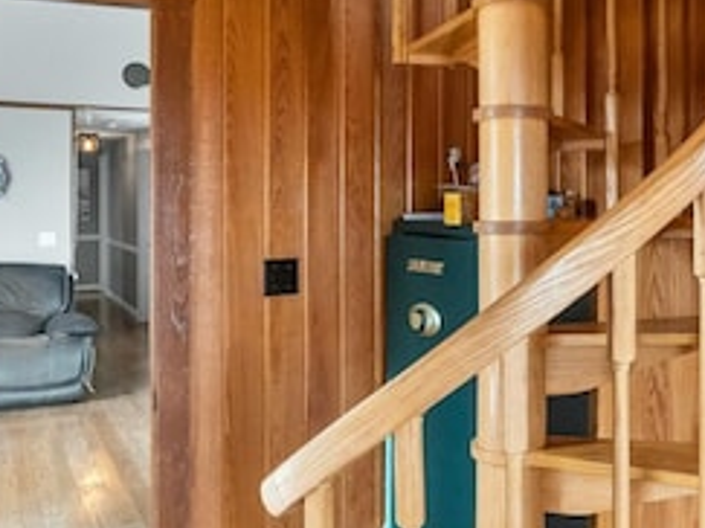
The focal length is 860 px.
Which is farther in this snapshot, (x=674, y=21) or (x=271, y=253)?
(x=271, y=253)

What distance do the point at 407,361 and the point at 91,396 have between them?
437 cm

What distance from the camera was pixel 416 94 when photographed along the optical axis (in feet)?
9.46

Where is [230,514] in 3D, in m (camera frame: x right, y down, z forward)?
(-0.34, 0.74, 2.70)

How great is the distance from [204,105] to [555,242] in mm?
1249

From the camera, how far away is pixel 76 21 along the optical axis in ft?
23.3

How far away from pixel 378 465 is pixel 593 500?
1.35 meters

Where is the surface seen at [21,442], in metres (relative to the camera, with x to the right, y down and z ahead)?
(-1.83, 1.01, 5.43)

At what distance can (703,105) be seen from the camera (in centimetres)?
205

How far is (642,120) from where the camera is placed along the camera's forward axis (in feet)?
7.36

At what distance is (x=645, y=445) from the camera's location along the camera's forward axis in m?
1.63

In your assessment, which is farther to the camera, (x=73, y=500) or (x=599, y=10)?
(x=73, y=500)

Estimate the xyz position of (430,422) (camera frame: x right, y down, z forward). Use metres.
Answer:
(0.24, 0.46, 2.52)

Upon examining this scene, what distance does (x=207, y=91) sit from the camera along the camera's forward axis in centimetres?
260

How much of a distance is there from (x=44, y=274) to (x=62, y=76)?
5.36 feet

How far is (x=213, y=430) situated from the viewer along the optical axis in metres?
2.67

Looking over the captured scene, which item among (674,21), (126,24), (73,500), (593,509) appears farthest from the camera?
(126,24)

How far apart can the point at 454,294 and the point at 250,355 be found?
69cm

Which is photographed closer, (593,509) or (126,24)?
(593,509)

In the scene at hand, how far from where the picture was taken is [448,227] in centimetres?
251

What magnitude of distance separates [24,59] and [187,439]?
5397 mm

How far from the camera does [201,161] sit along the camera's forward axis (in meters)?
2.61

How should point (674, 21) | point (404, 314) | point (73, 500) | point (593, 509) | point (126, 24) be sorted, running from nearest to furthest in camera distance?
point (593, 509) → point (674, 21) → point (404, 314) → point (73, 500) → point (126, 24)
